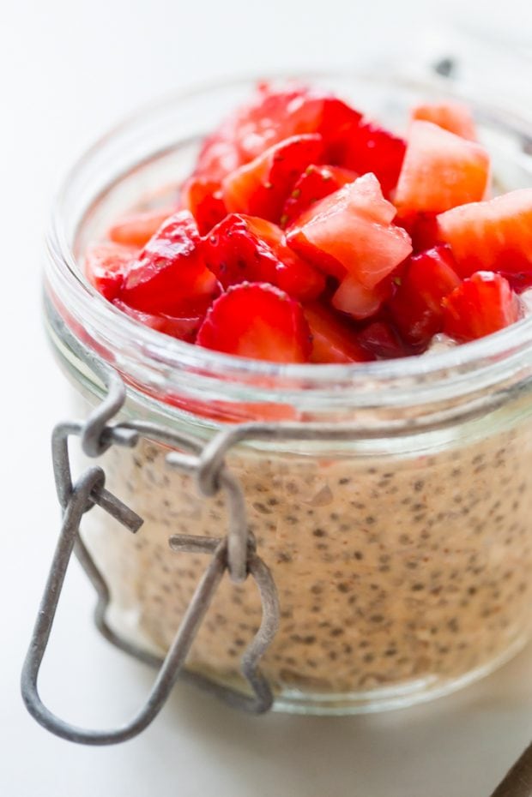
Any idea how far the strawberry flesh located at (256, 325) is from the strawberry slice with seed located at (259, 257) in cm? -> about 1.3 cm
Which has more distance from the camera: the strawberry piece located at (276, 126) or the strawberry flesh located at (256, 325)? -> the strawberry piece
So which is further, pixel (82, 657) or the strawberry slice with seed located at (259, 257)? -> pixel (82, 657)
What depth would a depth sensor at the camera report for the red strawberry located at (352, 233) in cm? -> about 23.7 cm
depth of the metal wire clasp
(in cm) -> about 22.5 cm
Pixel (496, 452) — depth in cm? -> about 23.9 cm
Compute the depth of pixel (370, 608) in camera coordinates. (in cm) -> about 25.1 cm
Tell me the distance from the camera to pixel (423, 210). (in cm) -> about 25.3 cm
